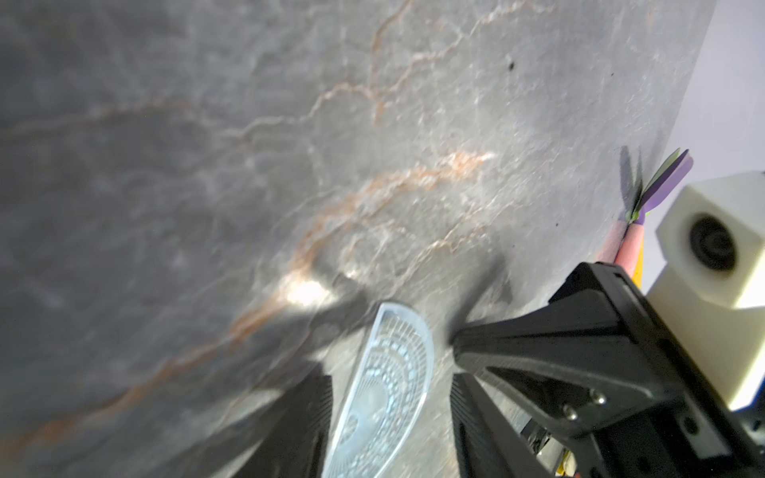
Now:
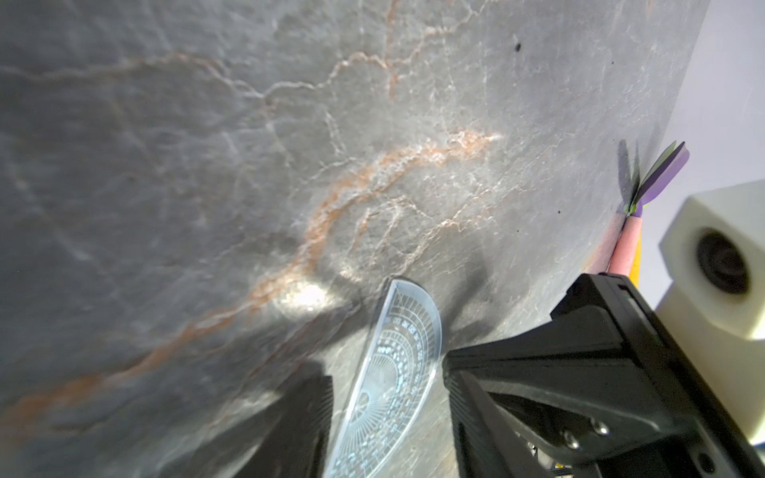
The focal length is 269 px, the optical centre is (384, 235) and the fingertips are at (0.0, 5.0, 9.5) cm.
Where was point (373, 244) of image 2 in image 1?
[361, 270]
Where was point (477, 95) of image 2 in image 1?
[468, 117]
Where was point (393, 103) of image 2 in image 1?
[379, 131]
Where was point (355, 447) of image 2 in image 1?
[344, 468]
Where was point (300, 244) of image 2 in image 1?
[283, 275]
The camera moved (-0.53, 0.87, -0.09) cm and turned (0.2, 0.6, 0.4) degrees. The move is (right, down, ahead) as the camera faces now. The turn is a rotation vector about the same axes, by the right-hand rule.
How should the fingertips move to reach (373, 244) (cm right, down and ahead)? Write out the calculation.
Match in image 1: (361, 270)
Lens distortion: small
With the camera's turn undone = (361, 270) rotated by (-0.2, -0.6, -0.4) degrees = (358, 271)
Parallax in y = 271 - 244 = 27 px
Pixels from centre = 271 - 235 = 36 px
Depth = (focal length · move down - pixels from centre · move ahead) / parallax = (269 · 0.87 - 36 · (-0.09)) / 27 = (234.03 - (-3.24)) / 27 = 237.27 / 27 = 8.8 cm
Right of the camera = (x - centre x) · depth / focal length = (373 - 384) · 8.8 / 269 = -0.4 cm
Down from the camera = (y - centre y) · depth / focal length = (244 - 235) · 8.8 / 269 = 0.3 cm
Offset = (right, down, depth) - fingertips = (-0.4, 0.3, 8.8) - (0.0, 5.0, 9.5) = (-0.4, -4.7, -0.7) cm
Would the fingertips close on that exact spot? no
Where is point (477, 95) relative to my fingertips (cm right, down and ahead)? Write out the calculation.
Match in image 1: (468, 117)
Lens distortion: small, but non-square pixels can throw off triangulation
Estimated depth ≈ 10.8 cm
Right of the camera ≈ 3.7 cm
Down from the camera ≈ -5.3 cm
Offset = (right, down, depth) - fingertips = (3.7, -5.3, 10.8) - (0.0, 5.0, 9.5) = (3.7, -10.3, 1.3) cm
Would the fingertips close on that exact spot? no
